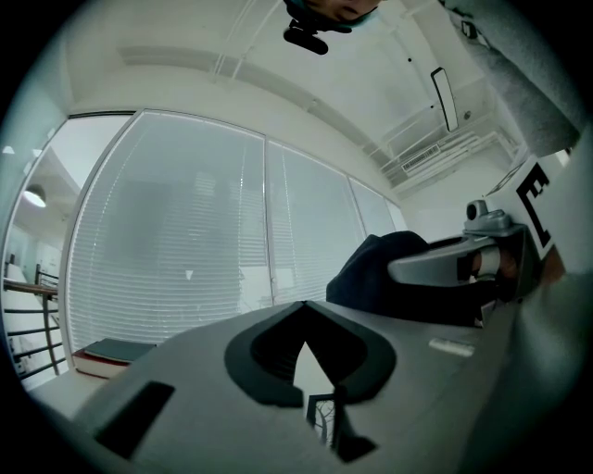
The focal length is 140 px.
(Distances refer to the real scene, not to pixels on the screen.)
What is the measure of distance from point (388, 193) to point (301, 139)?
1.893 meters

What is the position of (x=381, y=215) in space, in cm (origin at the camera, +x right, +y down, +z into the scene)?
(111.6, -25.9, 171.1)

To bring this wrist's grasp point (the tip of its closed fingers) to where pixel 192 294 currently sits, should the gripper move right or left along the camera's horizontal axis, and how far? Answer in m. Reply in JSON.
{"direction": "left", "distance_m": 0.452}

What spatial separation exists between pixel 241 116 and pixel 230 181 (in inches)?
29.66

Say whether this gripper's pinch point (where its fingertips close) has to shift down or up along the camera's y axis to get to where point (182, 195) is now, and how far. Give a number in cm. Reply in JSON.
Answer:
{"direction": "up", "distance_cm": 24.9}

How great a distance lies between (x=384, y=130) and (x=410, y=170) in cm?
98.5

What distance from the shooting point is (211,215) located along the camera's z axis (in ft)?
2.078

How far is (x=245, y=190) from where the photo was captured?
78.3 centimetres

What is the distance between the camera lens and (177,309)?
42.1 centimetres

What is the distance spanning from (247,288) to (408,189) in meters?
3.368

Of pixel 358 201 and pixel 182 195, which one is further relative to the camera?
pixel 358 201

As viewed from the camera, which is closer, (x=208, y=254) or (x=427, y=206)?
(x=208, y=254)

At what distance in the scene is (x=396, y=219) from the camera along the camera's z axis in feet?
6.639

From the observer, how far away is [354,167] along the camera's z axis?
1.733 metres

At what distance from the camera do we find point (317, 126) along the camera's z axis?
160.3cm

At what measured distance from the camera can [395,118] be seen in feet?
4.968

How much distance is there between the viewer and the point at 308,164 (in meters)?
1.204

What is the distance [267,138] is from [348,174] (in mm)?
1027

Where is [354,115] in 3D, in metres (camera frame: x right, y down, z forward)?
(0.831, -1.770, 1.612)

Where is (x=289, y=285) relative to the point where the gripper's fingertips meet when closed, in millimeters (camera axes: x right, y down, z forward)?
(-55, 226, 624)

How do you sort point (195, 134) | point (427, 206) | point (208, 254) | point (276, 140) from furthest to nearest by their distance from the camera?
point (427, 206) → point (276, 140) → point (195, 134) → point (208, 254)

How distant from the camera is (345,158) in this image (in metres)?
1.664

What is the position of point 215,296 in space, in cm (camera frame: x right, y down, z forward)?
(-36.1, 27.2, 52.8)

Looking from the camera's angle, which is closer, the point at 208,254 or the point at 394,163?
the point at 208,254

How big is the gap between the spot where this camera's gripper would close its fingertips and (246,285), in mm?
599

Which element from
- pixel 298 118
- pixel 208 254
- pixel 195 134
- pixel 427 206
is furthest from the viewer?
pixel 427 206

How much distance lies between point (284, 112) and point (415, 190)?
111.19 inches
